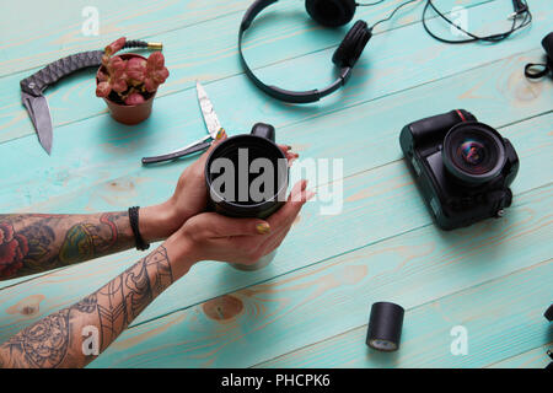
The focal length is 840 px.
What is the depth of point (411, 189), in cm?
110.5
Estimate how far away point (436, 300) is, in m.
1.05
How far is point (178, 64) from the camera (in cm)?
115.9
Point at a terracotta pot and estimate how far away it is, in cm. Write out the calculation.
Location: (129, 109)
Opposite edges: (121, 54), (132, 124)
Size in the image = sqrt((132 - 121)^2 + (124 - 54)^2) = 71 px
Real size ≈ 9.2 cm
Distance = focal length * real size / size in the image = 840 * 9.2 / 71 = 108.8 cm
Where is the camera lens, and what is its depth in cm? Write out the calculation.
Location: (473, 152)
Opposite edges: (446, 135), (500, 171)
Size in the image = sqrt((500 - 446)^2 + (171 - 135)^2) = 65 px
Real size ≈ 7.9 cm
Distance = focal length * real size / size in the image = 840 * 7.9 / 65 = 102.1 cm
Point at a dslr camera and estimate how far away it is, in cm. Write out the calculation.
Location: (460, 167)
Opposite edges: (420, 120), (500, 215)
Size in the image = sqrt((500 - 420)^2 + (215 - 120)^2) = 124 px
Real size ≈ 15.3 cm
Distance = focal length * real size / size in the image = 840 * 15.3 / 124 = 103.6 cm
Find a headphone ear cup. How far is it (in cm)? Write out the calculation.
Location: (352, 46)
Opposite edges: (339, 66), (365, 22)
Size in the image = sqrt((365 - 339)^2 + (66 - 22)^2) = 51 px
Real size ≈ 6.8 cm
Distance = focal length * real size / size in the image = 840 * 6.8 / 51 = 112.0 cm
